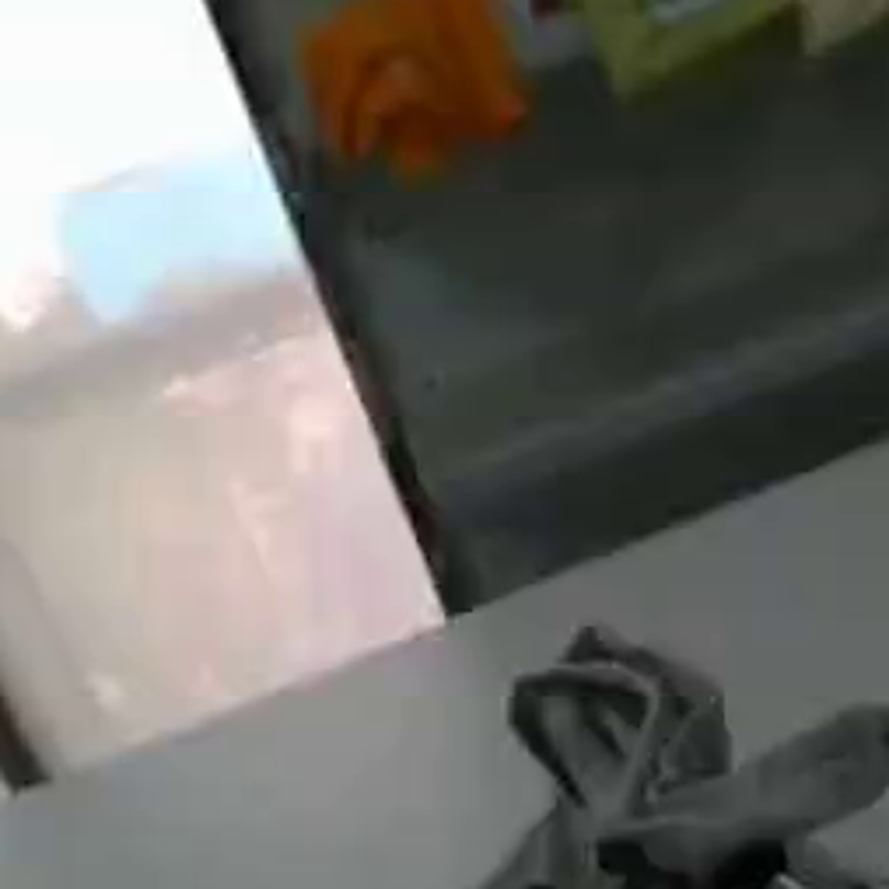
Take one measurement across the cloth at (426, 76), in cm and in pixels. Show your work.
Actual size ≈ 17.9 cm
Endpoints: (316, 108), (508, 53)
Size in the image = sqrt((508 - 316)^2 + (108 - 53)^2) = 200 px
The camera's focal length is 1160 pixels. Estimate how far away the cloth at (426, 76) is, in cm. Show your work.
Distance = focal length * actual size / size in the image = 1160 * 17.9 / 200 = 103.8 cm
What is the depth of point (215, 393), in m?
1.632
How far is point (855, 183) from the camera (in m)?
1.546
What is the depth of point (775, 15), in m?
1.080
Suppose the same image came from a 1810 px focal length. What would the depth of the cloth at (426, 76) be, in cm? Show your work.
Distance = focal length * actual size / size in the image = 1810 * 17.9 / 200 = 162.0 cm
